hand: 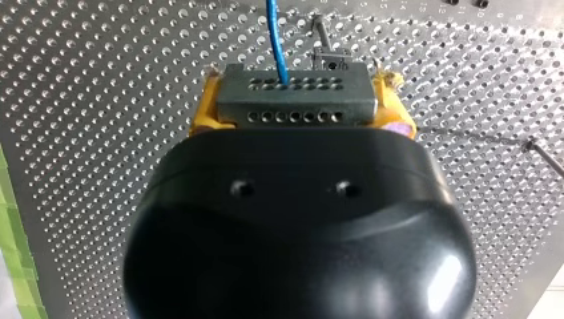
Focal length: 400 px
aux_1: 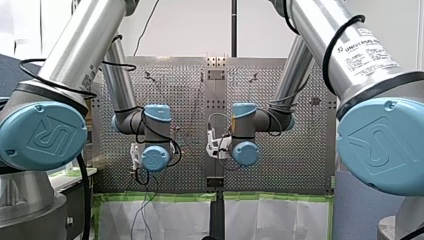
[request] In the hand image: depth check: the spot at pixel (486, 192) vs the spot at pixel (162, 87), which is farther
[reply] The spot at pixel (486, 192).
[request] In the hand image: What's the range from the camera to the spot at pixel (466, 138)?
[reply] 19.1 inches.
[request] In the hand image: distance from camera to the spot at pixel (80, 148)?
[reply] 19.4 inches.
